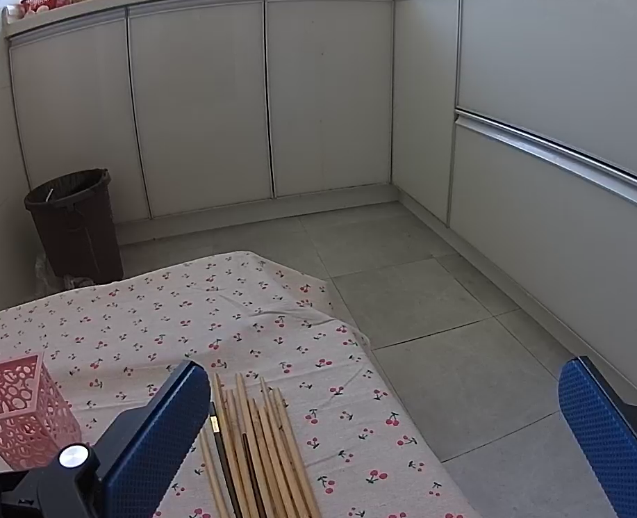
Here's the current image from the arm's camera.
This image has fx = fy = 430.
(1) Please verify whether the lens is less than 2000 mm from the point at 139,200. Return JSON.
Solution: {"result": true}
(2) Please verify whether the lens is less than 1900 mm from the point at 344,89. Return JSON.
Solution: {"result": true}
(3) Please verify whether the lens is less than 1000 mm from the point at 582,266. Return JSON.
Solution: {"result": true}
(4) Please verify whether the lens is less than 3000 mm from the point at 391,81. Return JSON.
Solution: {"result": true}
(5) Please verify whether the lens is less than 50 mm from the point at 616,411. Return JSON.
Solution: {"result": false}
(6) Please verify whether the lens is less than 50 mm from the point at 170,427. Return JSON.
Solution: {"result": false}
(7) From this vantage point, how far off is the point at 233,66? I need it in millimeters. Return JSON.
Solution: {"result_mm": 1138}
